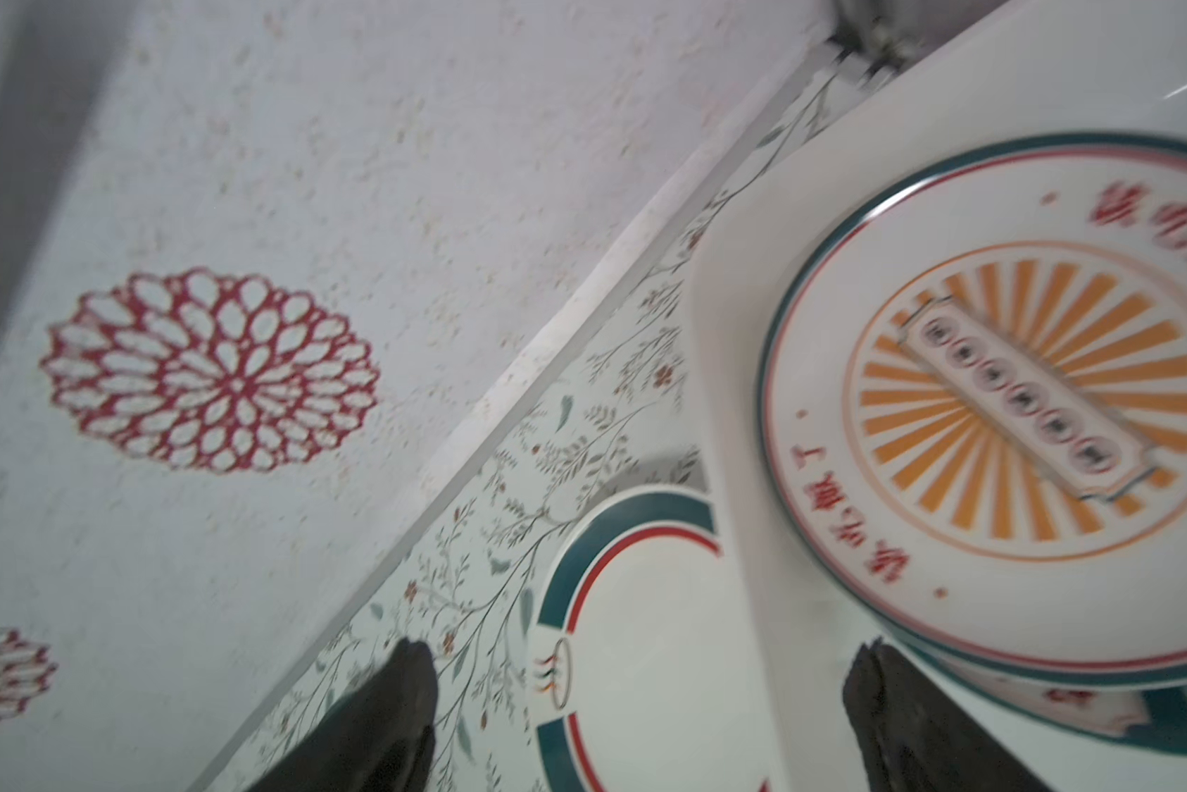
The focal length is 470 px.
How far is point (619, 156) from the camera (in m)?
0.34
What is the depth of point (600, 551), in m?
0.30
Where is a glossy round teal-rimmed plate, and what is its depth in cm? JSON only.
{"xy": [1047, 368], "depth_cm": 17.7}
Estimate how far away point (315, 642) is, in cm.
50.4
